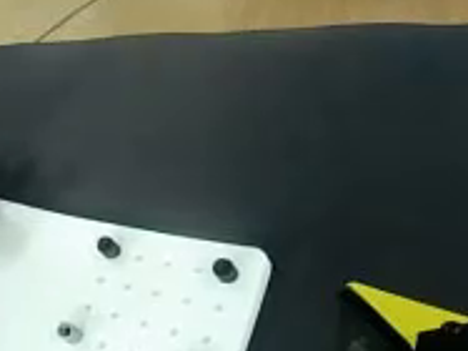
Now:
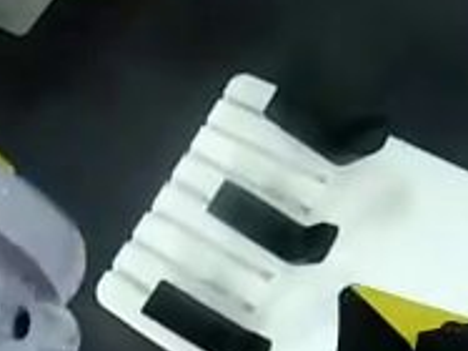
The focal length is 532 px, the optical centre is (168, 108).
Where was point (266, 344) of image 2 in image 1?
out of view
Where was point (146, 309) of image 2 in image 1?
out of view
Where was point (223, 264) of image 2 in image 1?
out of view
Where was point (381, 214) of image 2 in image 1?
[6, 259]
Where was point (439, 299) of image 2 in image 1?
[38, 312]
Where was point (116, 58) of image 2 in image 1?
out of view
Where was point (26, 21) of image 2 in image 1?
out of view
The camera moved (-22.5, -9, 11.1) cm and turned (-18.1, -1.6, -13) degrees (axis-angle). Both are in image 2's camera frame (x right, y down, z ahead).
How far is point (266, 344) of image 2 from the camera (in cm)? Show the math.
Same point in image 1: out of view, so can't triangulate
Depth by eye: about 21.0 cm
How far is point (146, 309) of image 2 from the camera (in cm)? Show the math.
Same point in image 1: out of view, so can't triangulate
Depth by eye: about 24.2 cm
